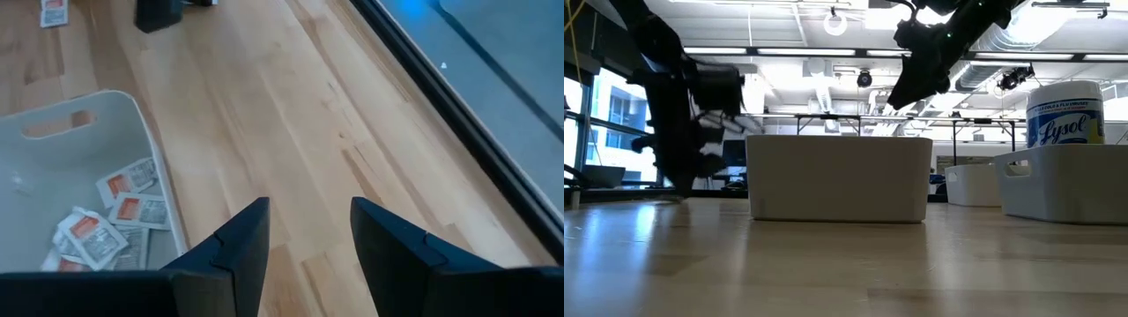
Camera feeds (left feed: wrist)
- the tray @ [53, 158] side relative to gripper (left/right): Left.
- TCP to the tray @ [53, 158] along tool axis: 156 mm.
